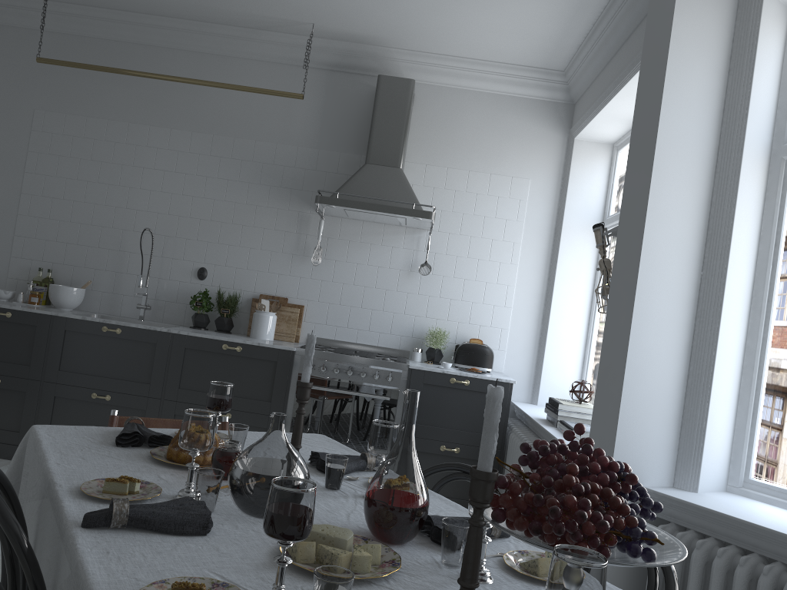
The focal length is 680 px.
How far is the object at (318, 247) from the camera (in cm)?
513.9
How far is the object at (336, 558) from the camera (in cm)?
135.1
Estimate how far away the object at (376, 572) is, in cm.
140.8
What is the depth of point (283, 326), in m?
5.14
